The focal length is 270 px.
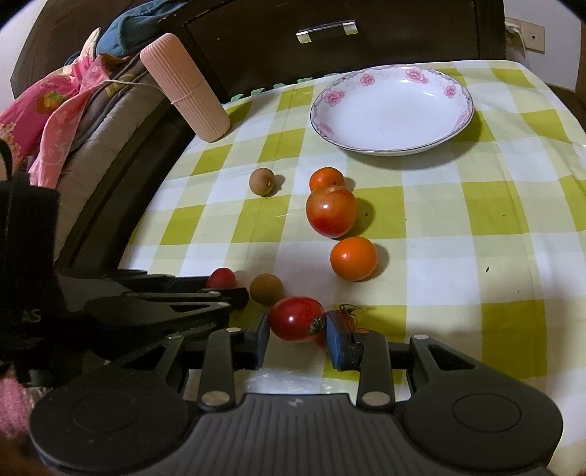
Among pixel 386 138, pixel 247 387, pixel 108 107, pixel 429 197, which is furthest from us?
pixel 108 107

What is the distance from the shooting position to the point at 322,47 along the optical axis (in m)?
0.333

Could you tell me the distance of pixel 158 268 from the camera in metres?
0.291

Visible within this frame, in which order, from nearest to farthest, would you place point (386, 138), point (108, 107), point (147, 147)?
point (386, 138) → point (108, 107) → point (147, 147)

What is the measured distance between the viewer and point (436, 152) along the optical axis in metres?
0.234

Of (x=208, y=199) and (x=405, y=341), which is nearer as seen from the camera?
(x=405, y=341)

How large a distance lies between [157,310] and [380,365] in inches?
4.46

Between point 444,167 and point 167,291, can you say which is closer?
point 167,291

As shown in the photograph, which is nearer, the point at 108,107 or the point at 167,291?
the point at 167,291

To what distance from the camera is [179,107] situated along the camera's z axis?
326 millimetres

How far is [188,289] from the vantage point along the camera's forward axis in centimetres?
21.2

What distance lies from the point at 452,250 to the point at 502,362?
0.310 feet

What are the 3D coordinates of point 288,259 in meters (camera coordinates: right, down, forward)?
(-0.006, 0.004, 0.239)

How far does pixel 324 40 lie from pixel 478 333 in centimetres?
42.5

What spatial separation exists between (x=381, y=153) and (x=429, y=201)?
0.195 ft

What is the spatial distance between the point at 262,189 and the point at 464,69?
33.5 cm

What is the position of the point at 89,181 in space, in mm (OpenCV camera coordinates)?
(-283, -100, 287)

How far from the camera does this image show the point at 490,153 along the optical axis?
0.681 ft

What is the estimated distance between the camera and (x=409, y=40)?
0.280 meters

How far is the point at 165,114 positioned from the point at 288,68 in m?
0.233

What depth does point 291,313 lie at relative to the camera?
13.6 centimetres

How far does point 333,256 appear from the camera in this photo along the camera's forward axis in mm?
200

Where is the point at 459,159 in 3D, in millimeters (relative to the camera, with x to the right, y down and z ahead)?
(160, -92, 220)
